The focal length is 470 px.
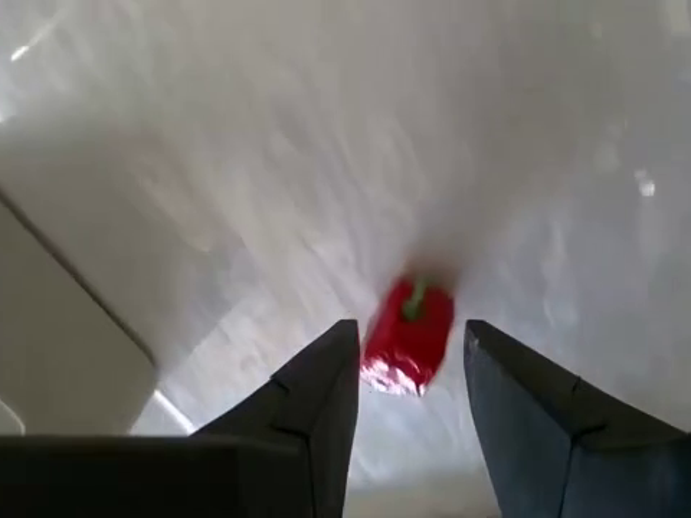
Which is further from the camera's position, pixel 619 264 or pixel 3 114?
pixel 3 114

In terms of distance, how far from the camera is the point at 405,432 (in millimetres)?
194

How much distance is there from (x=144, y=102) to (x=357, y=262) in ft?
0.261

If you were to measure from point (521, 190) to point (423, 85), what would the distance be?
3.8 centimetres

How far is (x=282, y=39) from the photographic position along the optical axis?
0.391ft

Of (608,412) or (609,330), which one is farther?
(609,330)

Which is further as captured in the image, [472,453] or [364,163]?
[472,453]

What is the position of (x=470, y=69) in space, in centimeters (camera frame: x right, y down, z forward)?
(3.0, -4.5, 11.0)

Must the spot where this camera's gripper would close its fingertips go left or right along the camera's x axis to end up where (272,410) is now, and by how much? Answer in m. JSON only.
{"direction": "left", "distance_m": 0.027}

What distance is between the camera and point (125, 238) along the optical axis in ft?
0.574

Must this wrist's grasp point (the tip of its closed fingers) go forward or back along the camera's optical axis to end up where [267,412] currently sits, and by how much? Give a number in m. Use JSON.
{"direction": "back", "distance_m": 0.045}

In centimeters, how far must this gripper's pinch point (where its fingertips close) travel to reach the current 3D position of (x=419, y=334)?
2.8

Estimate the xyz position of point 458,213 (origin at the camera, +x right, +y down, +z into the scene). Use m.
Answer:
(0.033, -0.013, 0.132)

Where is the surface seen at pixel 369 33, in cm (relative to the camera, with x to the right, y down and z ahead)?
(0.6, -5.4, 11.3)

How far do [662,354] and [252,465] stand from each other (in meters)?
0.147

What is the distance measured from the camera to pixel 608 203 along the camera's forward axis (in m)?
0.118

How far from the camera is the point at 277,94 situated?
0.419ft

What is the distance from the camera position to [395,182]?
13.2cm

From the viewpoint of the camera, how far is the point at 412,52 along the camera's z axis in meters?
0.112

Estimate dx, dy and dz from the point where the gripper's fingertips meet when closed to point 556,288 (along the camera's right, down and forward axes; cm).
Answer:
(4.7, -1.1, 2.8)

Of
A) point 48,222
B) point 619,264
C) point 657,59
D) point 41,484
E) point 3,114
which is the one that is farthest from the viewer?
point 48,222

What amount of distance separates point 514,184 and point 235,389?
150mm

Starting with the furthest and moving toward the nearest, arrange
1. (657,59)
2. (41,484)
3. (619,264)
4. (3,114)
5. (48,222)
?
(48,222) > (3,114) > (619,264) > (657,59) > (41,484)

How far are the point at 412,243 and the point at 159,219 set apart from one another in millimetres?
88

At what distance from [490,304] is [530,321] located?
14mm

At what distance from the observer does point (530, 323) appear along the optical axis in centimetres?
14.6

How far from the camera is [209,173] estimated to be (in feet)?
0.488
